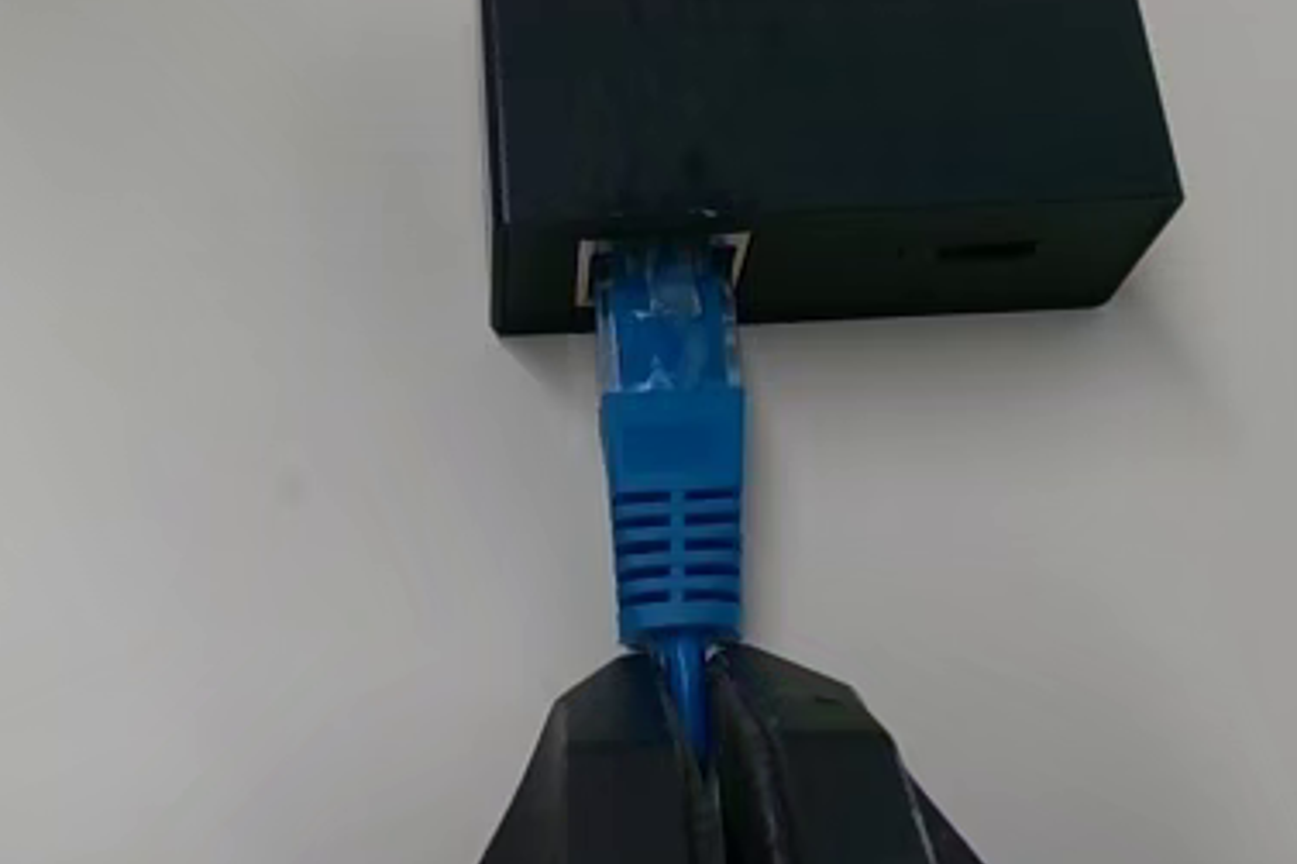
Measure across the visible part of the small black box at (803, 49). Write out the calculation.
True size ≈ 5.4 cm
Endpoints: (486, 63), (1142, 36)
Size in the image = sqrt((1142 - 486)^2 + (63 - 36)^2) = 657 px
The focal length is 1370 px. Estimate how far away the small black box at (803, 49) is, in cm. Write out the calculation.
Depth = focal length * true size / size in the image = 1370 * 5.4 / 657 = 11.3 cm
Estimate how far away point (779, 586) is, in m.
0.119
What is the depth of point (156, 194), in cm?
13.4
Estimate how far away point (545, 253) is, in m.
0.112
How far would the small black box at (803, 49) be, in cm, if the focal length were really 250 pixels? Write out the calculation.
Depth = focal length * true size / size in the image = 250 * 5.4 / 657 = 2.1 cm
